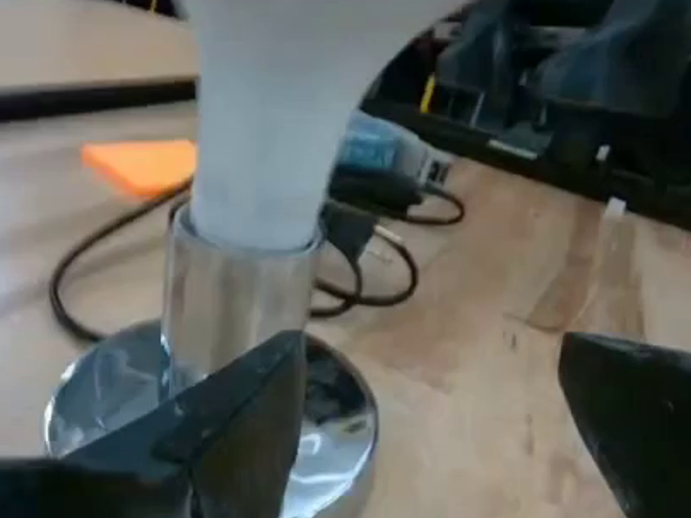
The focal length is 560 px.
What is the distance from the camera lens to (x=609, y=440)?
0.09 meters

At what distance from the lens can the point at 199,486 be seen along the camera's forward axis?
0.06 meters

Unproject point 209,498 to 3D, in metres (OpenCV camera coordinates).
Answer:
(-0.016, 0.028, 0.064)

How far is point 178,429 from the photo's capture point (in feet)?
0.22

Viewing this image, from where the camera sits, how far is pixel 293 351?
98 mm

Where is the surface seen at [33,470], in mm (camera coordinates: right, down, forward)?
(-21, 14, 38)

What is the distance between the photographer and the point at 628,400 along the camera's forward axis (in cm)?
8.3

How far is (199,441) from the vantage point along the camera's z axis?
0.06 metres

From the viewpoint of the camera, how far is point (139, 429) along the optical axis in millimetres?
68

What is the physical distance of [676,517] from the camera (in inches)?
2.87

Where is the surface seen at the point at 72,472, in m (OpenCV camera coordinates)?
(-0.020, 0.016, 0.042)

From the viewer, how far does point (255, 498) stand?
0.260 ft

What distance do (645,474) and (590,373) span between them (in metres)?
0.02
